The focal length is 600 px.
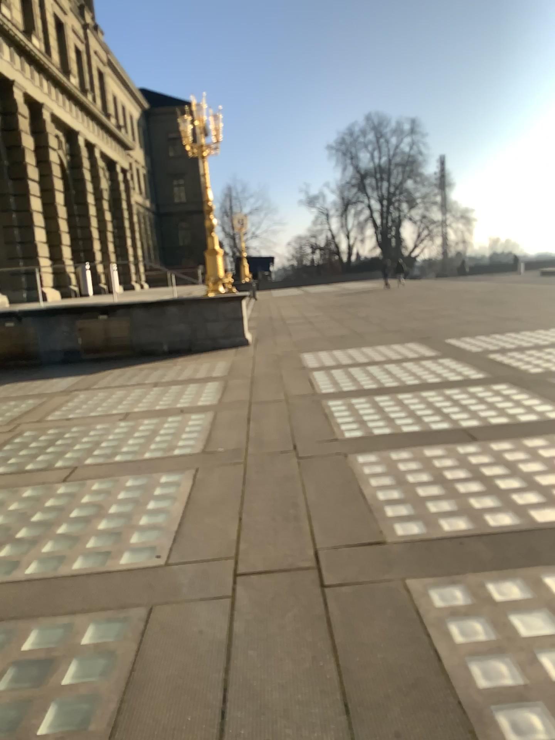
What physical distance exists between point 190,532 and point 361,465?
150cm

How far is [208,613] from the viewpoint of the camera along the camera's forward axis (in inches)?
110

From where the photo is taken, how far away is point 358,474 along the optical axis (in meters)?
4.45

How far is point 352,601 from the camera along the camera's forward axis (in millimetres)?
2785

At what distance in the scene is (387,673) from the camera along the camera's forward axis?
2.29 metres

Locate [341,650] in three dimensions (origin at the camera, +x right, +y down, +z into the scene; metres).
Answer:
(0.26, 1.17, 2.45)

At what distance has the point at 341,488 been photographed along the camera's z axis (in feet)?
13.9

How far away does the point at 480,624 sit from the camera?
2.52 m

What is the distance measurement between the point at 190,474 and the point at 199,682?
2528mm

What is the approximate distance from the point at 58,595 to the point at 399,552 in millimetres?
1773

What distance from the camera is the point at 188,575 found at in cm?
318

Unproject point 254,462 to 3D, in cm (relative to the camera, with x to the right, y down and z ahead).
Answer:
(-18, 82, 495)

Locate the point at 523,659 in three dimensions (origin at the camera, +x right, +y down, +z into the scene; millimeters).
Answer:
(940, 1132, 2299)

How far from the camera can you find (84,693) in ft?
7.64

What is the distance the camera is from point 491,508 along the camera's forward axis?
11.9ft

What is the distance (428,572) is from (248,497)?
1.56 m
